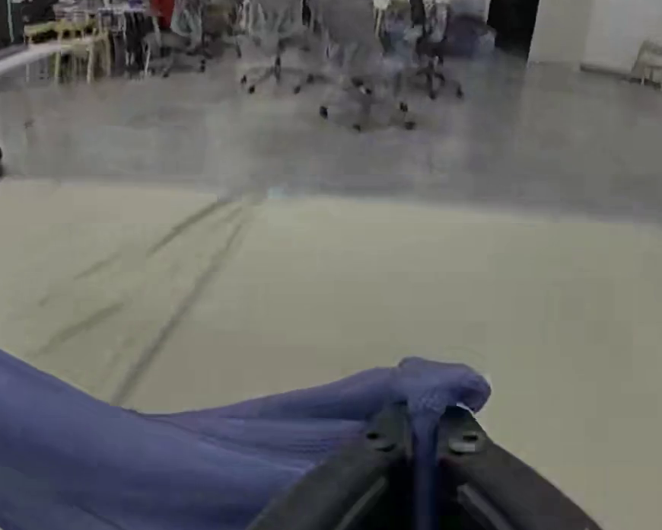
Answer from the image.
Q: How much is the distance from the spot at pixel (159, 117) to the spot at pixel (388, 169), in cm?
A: 187.0
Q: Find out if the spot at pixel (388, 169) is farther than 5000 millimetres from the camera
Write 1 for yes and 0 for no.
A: 0
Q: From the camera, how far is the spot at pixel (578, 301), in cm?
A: 69.4
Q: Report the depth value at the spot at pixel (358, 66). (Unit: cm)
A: 247.5
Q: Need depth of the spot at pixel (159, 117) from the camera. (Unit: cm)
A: 301.9
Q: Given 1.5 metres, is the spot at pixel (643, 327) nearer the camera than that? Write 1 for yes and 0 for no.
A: 1
